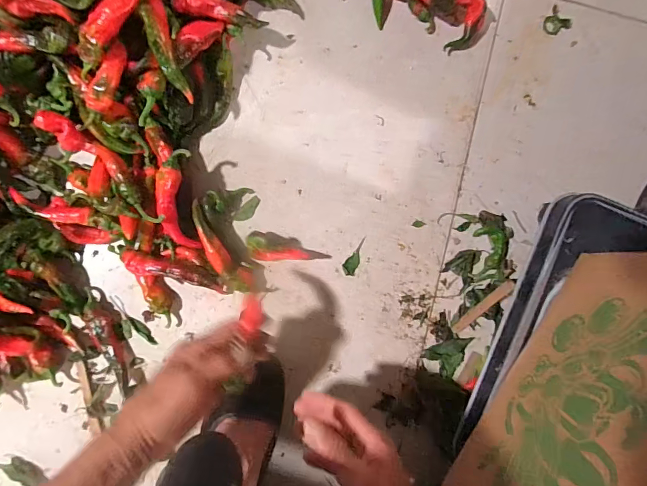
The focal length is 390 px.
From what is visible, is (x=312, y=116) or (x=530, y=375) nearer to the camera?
(x=530, y=375)

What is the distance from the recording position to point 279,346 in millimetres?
492

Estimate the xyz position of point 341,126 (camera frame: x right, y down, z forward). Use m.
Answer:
(0.023, -0.147, 0.501)

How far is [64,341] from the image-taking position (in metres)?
0.465

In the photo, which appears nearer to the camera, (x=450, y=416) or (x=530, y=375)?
(x=530, y=375)

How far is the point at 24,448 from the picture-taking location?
0.478m

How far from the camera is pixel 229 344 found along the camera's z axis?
364 mm

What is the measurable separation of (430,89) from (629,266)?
11.75 inches

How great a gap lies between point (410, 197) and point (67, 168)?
0.414 m

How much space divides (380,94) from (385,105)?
0.015 metres

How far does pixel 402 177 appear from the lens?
50.3cm

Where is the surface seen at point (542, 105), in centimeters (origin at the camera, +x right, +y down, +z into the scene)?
(28.1, -17.6, 51.0)

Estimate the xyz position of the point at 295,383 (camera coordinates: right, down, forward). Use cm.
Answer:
(-3.5, 17.5, 49.0)

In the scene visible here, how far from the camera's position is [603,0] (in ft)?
1.660

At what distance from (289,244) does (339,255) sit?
0.064m

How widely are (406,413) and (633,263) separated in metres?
0.300

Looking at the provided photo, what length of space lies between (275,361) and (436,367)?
0.667ft

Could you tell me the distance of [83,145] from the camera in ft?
1.441

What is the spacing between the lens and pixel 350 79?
1.651 ft

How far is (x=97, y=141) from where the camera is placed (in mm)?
433
